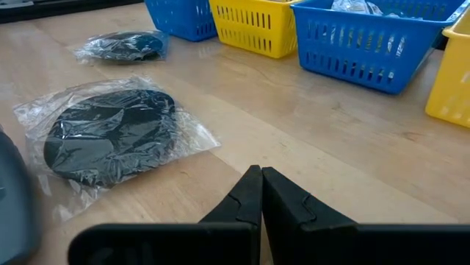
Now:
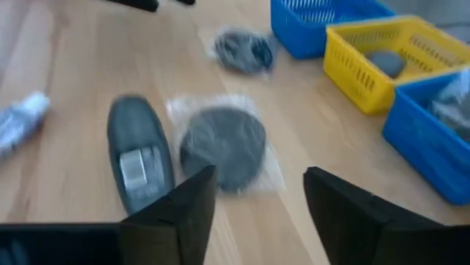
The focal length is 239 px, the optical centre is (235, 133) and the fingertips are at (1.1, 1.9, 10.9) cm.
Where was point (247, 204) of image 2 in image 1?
[169, 177]
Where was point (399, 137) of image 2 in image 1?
[315, 55]
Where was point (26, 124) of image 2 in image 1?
out of view
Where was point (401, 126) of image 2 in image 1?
[311, 41]
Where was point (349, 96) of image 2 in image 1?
[254, 51]
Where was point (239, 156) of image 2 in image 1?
[139, 130]
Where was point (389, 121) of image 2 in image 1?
[300, 46]
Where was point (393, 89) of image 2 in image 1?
[290, 7]
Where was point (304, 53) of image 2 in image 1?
[197, 32]
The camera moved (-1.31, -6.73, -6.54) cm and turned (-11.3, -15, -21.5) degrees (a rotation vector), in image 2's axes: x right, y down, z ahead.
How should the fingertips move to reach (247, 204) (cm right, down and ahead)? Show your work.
Same point in image 1: (169, 177)
Lens distortion: small
Corrected for the turn = (169, 177) rotated by (11.3, 15, 21.5) degrees = (230, 115)
Disparity in y = 115 - 204 = -89 px
Pixels from centre = 115 - 133 = -18 px
Depth = (focal length * move down - pixels from centre * move ahead) / disparity = (239 * (-6.73) - (-18) * (-6.54)) / (-89) = (-1608.47 - 117.72) / (-89) = -1726.19 / (-89) = 19.4 cm
Right of the camera = (x - centre x) * depth / focal length = (247 - 235) * 19.4 / 239 = 1.0 cm
Down from the camera = (y - centre y) * depth / focal length = (204 - 133) * 19.4 / 239 = 5.8 cm
From the fingertips = (right, down, depth) - fingertips = (1.0, 5.8, 19.4) - (1.1, 1.9, 10.9) = (-0.1, 3.9, 8.5) cm
Between the fingers? no
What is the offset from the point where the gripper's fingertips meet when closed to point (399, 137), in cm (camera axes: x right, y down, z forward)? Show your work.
Same point in image 1: (315, 55)
Lens distortion: small
Corrected for the turn = (315, 55) rotated by (11.3, 15, 21.5) degrees = (444, 40)
Disparity in y = 40 - 137 = -97 px
Pixels from centre = 40 - 133 = -93 px
Depth = (focal length * move down - pixels from centre * move ahead) / disparity = (239 * (-6.73) - (-93) * (-6.54)) / (-97) = (-1608.47 - 608.22) / (-97) = -2216.69 / (-97) = 22.9 cm
Right of the camera ≈ 15.9 cm
Down from the camera ≈ 0.4 cm
From the fingertips = (right, down, depth) - fingertips = (15.9, 0.4, 22.9) - (1.1, 1.9, 10.9) = (14.8, -1.5, 12.0) cm
Between the fingers? no
